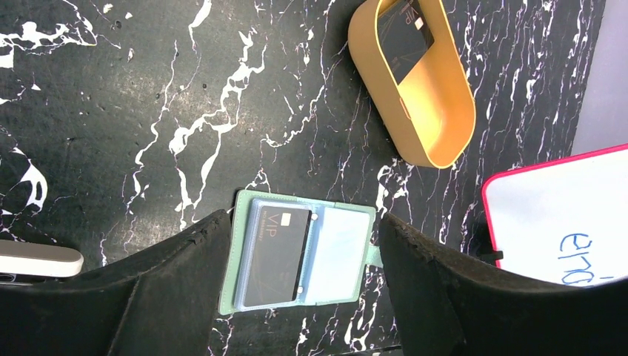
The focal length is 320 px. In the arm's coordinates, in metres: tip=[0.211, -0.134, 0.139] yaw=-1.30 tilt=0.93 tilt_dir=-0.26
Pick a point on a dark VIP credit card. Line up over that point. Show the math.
Dark VIP credit card: at (282, 229)
Spot straight below the gripper: (214, 188)
Offset right in the image ~ 0.053 m
Offset up in the image ~ -0.038 m
Image right, in the arm's axes = (cos(yaw), sin(yaw)) = (cos(-1.30), sin(-1.30)) = (0.267, -0.964)
Image up, in the arm's axes = (-sin(yaw), cos(yaw)) = (0.964, 0.267)
Move = offset right * image right + offset up * image up = 0.053 * (0.267, -0.964) + (-0.038) * (0.964, 0.267) = (-0.022, -0.061) m
New position = tip + move = (0.211, -0.134) + (-0.022, -0.061) = (0.189, -0.195) m
Distance to move = sqrt((-0.022)**2 + (-0.061)**2) = 0.065 m
Lined up before moving (within 0.02 m)? 0.065 >= 0.02, so no
